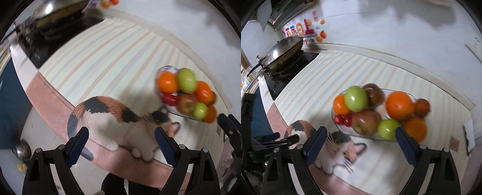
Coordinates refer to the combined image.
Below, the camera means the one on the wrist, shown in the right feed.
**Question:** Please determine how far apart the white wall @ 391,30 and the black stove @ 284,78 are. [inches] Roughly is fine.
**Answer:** 24 in

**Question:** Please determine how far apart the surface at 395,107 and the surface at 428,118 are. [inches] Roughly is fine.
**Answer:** 6 in

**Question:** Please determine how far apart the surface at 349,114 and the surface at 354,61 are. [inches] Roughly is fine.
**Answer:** 11 in

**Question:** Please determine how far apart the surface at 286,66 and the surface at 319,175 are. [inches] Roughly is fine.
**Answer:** 22 in

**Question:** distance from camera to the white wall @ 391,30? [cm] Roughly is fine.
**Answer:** 27 cm

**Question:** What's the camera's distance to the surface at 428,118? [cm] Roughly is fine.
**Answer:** 25 cm

